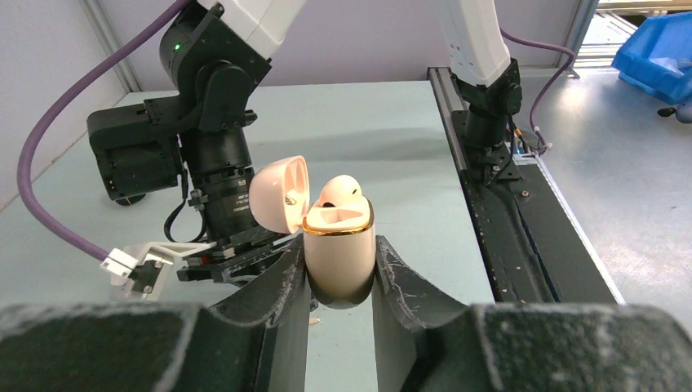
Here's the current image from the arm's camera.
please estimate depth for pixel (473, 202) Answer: The camera is 491 mm from pixel (473, 202).
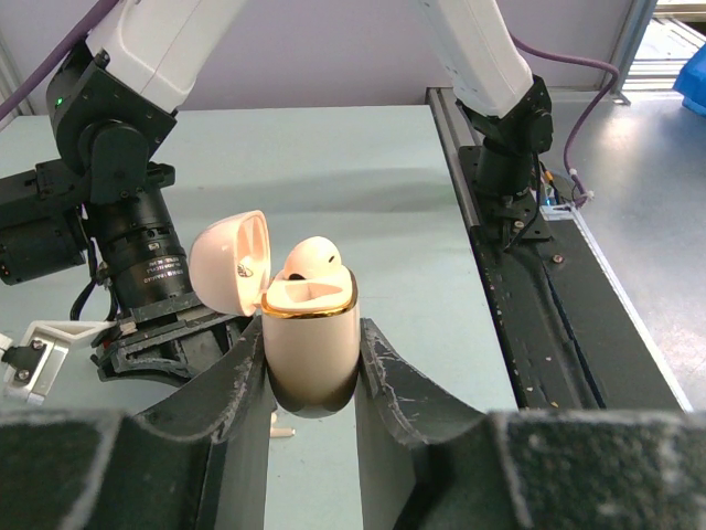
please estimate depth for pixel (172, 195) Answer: The camera is 600 mm from pixel (172, 195).
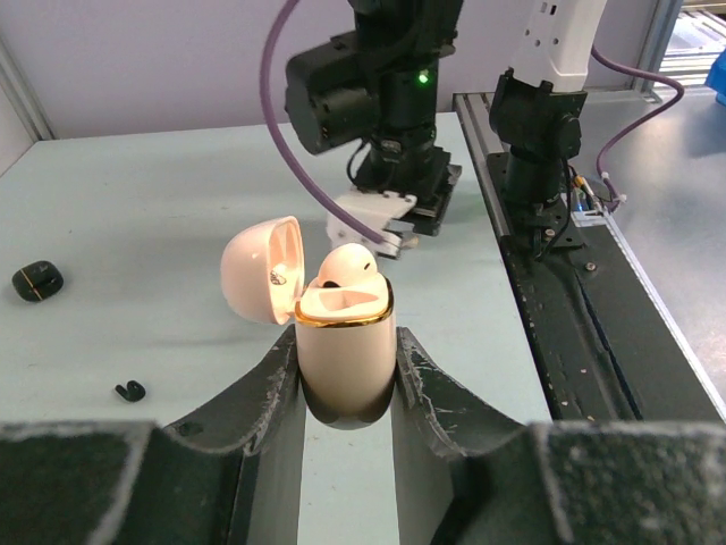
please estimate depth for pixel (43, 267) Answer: The camera is 529 mm from pixel (43, 267).
